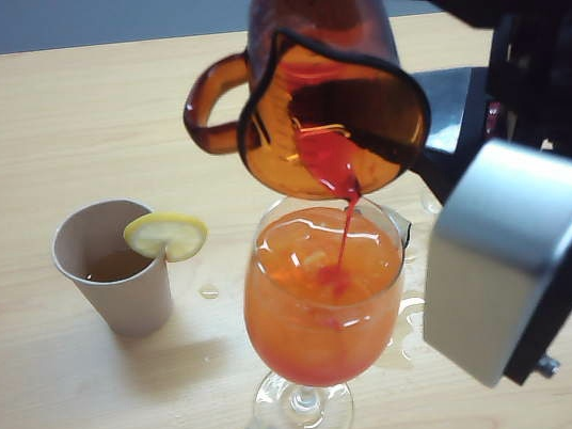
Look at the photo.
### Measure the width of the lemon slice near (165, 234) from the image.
0.053 m.

